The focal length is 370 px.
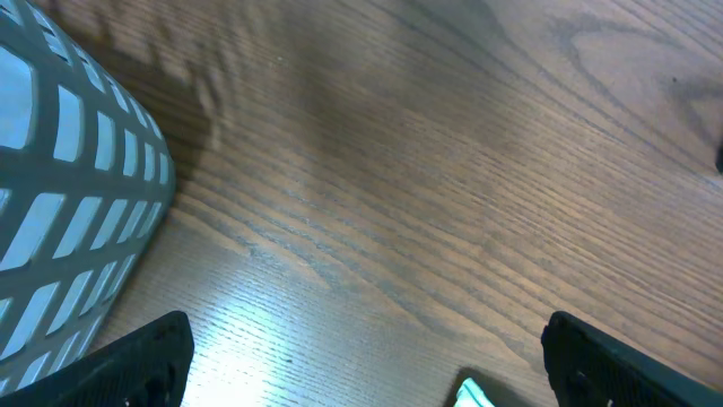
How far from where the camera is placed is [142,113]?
179 millimetres

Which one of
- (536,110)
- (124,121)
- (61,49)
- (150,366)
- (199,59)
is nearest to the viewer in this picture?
(150,366)

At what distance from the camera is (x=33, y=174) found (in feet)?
0.318

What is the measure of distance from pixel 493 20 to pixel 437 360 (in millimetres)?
257

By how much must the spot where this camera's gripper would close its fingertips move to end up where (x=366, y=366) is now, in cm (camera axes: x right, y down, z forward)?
(0.2, 8.0, 16.1)

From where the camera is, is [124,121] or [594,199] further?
[594,199]

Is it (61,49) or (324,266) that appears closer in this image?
(61,49)

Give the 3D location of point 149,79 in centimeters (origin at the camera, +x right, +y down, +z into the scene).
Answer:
(-14.6, -8.5, 24.7)

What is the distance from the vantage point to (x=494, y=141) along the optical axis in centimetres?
27.5

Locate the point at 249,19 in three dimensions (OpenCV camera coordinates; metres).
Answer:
(-0.082, -0.130, 0.256)

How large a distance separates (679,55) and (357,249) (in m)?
0.307

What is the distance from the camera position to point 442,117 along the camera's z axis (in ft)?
0.887

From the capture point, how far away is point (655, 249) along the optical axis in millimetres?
287

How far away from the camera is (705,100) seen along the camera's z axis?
0.980 ft

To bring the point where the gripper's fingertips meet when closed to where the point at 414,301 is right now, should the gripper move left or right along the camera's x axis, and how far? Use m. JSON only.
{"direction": "right", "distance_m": 0.036}

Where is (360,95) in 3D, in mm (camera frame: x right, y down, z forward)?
(-3, -78, 264)

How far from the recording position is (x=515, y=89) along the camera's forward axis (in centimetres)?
27.9

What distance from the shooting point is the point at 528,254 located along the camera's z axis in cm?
27.4

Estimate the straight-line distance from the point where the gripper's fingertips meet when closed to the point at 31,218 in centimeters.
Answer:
9.9

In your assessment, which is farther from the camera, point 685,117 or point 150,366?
point 685,117

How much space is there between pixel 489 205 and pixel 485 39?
126mm

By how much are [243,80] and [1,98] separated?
0.180 metres

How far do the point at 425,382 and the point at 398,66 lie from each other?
0.753ft

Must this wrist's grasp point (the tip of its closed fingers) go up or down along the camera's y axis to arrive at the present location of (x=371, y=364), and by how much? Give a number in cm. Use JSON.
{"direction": "down", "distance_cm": 7.9}

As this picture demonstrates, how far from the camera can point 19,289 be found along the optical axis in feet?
0.370

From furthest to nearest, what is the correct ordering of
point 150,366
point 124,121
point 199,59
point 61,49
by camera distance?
point 199,59, point 124,121, point 61,49, point 150,366

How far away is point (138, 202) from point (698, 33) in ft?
1.400
